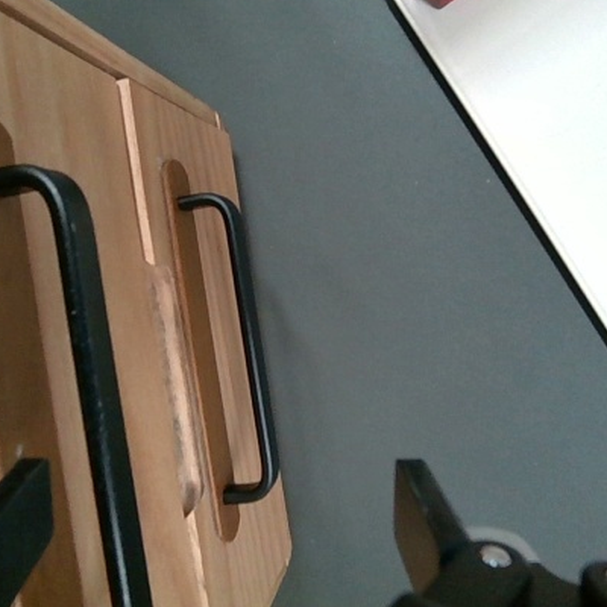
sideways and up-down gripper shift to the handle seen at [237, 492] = Right by 0.000 metres and down by 0.087 metres.
